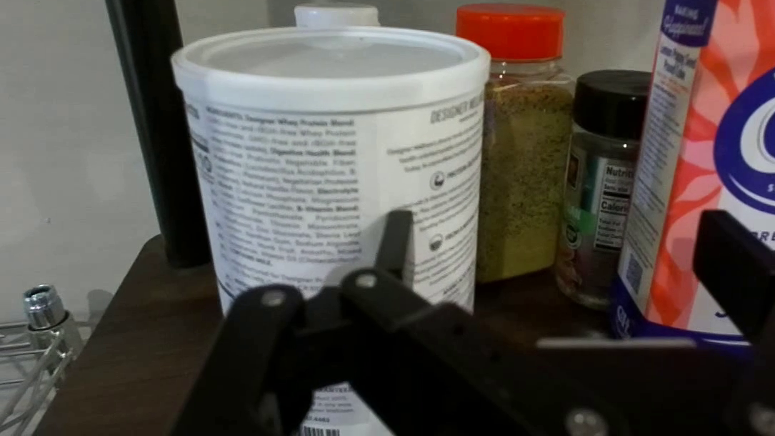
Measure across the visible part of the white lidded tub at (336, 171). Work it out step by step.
Real size ≈ 9.0 cm
Edge pixels: (195, 162), (480, 156)
Size in pixels = √((480 - 195)² + (162 - 156)²) = 285 px
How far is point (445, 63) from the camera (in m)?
0.161
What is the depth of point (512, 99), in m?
0.252
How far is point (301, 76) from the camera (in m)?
0.138
